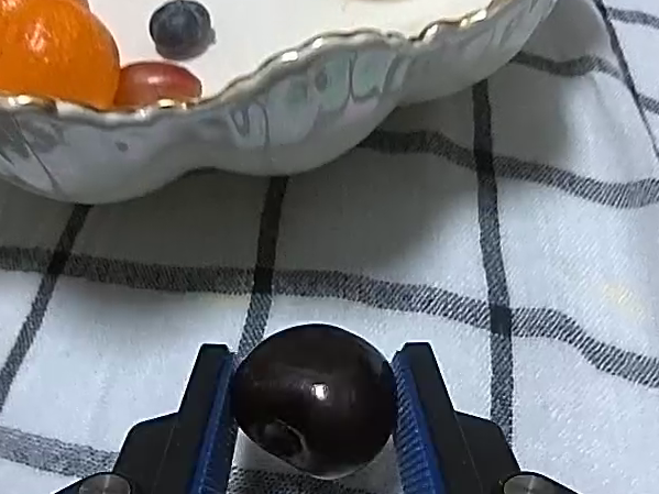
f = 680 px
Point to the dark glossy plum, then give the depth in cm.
<312, 399>, 10.5 centimeters
